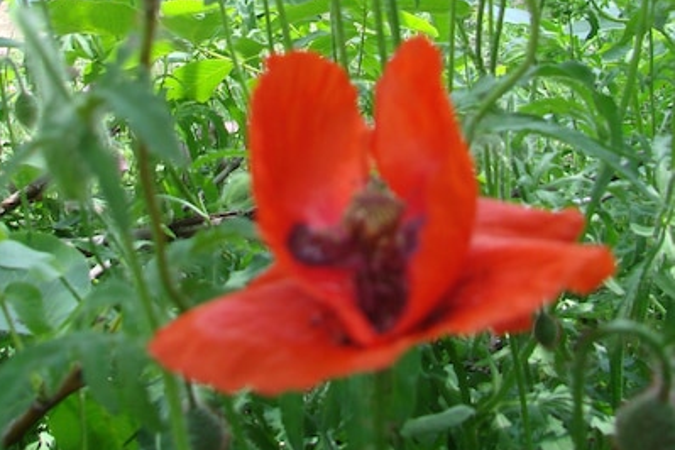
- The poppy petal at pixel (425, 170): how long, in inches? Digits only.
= 2.4
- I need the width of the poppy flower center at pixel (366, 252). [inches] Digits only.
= 1.1
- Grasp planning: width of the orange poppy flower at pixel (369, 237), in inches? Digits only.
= 3.8
